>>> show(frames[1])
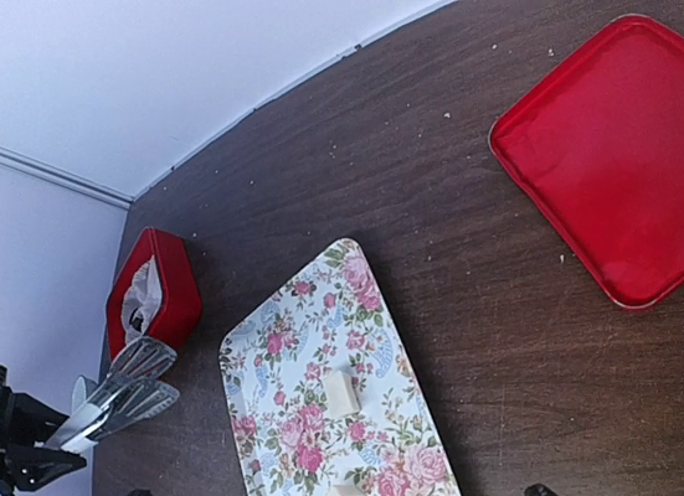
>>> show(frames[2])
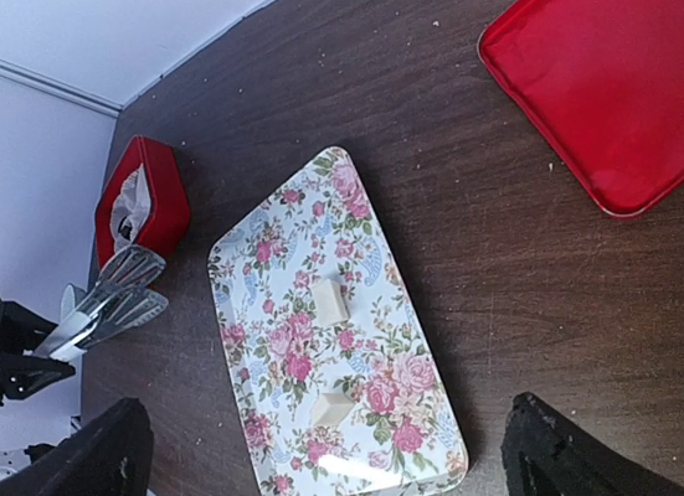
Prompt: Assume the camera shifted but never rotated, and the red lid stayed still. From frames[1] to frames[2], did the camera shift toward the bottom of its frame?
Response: yes

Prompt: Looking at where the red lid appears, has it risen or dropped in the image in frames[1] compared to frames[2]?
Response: dropped

